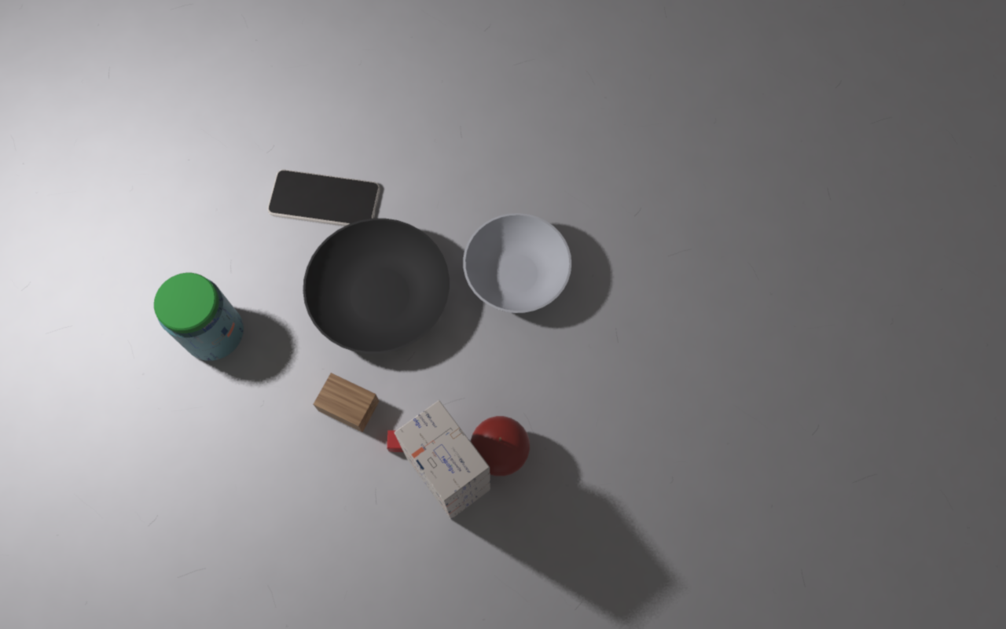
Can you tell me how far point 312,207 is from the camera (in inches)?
48.75

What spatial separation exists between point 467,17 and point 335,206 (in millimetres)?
373

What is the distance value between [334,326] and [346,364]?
2.05 inches

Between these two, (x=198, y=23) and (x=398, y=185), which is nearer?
(x=398, y=185)

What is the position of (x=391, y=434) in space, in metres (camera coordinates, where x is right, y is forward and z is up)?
(-0.141, 1.114, -0.150)

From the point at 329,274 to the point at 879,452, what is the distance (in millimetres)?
754

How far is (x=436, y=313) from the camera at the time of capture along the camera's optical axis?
1161 millimetres

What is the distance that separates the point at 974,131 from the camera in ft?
4.264

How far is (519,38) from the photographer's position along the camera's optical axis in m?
1.349

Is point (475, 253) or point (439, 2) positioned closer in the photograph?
point (475, 253)

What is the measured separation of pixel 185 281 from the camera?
1.078 meters

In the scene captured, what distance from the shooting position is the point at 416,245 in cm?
120.2

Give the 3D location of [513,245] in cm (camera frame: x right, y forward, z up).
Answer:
(1.5, 122.3, 9.5)

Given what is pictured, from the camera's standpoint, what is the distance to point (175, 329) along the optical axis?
1.059 m

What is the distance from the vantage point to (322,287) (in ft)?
3.890

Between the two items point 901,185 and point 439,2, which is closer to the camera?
point 901,185

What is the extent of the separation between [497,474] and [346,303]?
12.31 inches
